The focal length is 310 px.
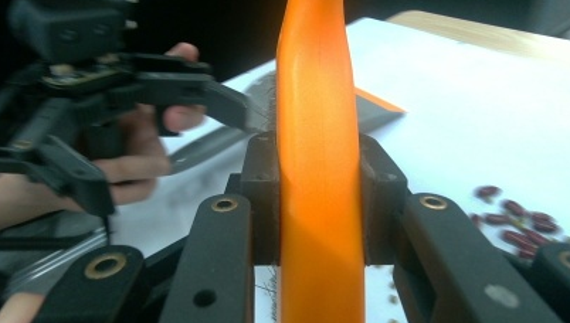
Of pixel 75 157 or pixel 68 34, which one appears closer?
pixel 75 157

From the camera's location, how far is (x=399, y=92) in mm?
367

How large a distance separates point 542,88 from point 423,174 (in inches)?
6.89

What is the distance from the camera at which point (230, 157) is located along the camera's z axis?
1.154ft

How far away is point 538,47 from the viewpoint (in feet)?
1.282

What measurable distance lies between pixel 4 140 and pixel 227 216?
0.162 metres

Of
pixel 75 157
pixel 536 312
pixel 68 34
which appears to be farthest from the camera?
pixel 68 34

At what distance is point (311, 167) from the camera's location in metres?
0.076

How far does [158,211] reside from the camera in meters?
0.311

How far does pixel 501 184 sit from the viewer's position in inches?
9.64

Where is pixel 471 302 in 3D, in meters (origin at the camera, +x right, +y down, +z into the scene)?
(0.028, 0.021, 0.046)

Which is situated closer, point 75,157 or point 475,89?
point 75,157

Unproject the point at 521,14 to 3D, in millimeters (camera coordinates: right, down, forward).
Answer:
(902, -561, 1159)

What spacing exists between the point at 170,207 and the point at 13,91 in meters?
0.167

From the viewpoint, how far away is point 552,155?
25.4 cm

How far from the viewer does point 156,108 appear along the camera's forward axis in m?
0.215

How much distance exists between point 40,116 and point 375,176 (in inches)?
6.72

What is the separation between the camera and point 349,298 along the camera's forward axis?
7.6cm

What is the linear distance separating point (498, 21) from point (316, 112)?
4.832 ft

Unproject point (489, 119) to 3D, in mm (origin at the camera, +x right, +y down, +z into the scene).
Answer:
(202, -41, 300)

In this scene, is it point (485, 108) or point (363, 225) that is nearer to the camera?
point (363, 225)

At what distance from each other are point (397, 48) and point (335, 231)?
438 mm

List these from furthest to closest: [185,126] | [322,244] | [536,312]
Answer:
[185,126]
[322,244]
[536,312]
